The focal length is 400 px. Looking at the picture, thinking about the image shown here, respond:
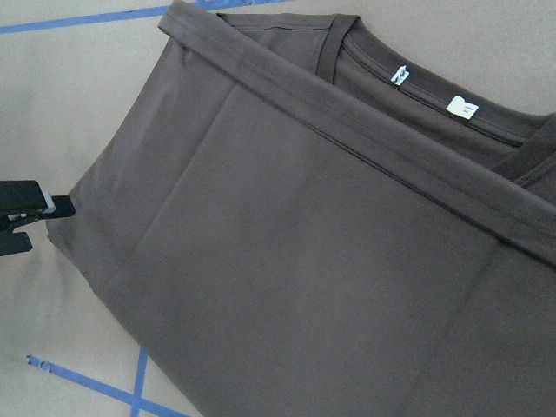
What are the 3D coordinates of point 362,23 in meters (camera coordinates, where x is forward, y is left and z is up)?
(0.336, -0.070, 0.154)

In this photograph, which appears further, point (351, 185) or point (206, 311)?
point (206, 311)

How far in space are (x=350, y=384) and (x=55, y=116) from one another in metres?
0.430

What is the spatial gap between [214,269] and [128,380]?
0.130m

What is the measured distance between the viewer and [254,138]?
36.4cm

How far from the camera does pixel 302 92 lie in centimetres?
35.0

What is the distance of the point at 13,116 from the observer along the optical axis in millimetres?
500

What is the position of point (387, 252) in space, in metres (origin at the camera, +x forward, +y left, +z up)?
(0.308, -0.083, -0.035)

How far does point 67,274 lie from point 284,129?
0.916 ft

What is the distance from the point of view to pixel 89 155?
44.1 cm

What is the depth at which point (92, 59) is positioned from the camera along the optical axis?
45.6 cm

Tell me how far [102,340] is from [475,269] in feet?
1.107

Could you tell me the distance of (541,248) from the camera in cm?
25.8

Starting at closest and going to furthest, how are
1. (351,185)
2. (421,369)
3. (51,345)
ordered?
(421,369)
(351,185)
(51,345)

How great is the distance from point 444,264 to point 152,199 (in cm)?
27.4

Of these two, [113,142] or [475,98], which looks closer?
[475,98]

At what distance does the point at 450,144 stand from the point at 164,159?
0.262 m

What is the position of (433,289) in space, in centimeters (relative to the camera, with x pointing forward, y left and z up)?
(29.4, -11.3, -6.0)

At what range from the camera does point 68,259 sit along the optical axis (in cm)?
43.1

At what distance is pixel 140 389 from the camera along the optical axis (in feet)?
1.181

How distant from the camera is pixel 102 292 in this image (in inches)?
15.59

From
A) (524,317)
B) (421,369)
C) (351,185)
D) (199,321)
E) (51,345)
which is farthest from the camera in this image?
(51,345)

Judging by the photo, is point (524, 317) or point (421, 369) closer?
point (524, 317)
